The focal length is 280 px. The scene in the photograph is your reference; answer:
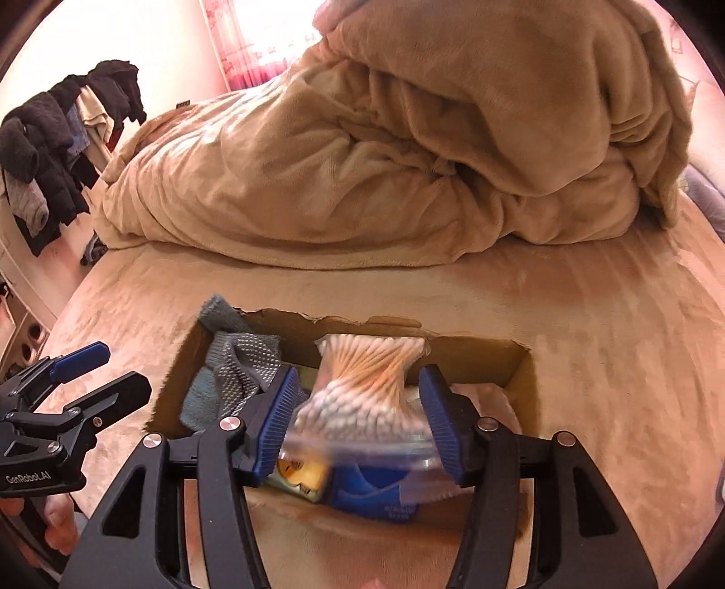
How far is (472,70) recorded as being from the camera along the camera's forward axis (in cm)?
12.7

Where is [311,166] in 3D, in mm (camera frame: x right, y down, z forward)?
(-47, -131, 257)

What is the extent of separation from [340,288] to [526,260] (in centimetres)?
22.0

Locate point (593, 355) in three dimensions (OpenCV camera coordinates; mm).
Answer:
(223, 55, 191)

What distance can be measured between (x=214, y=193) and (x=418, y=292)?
27.7cm

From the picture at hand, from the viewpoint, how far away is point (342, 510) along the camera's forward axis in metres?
0.142

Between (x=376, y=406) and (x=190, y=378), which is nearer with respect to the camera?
(x=376, y=406)

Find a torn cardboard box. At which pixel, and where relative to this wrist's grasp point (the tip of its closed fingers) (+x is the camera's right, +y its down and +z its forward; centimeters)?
(515,362), offset (10.5, 0.7, 3.4)

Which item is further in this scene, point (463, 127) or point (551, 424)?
point (463, 127)

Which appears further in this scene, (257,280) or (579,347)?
(257,280)

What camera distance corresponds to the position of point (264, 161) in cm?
25.6

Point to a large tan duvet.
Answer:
(408,136)

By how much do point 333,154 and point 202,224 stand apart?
0.727 ft

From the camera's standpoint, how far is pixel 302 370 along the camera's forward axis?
230 mm

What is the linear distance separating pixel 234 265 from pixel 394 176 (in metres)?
0.241

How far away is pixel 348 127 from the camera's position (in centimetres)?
26.0

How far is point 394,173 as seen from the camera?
0.276m

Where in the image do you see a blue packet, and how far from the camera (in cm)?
(375, 491), 13.6 cm

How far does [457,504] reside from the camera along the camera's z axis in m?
0.145

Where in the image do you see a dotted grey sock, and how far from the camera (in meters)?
(244, 362), 0.183 meters

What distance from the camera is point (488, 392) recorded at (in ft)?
0.443
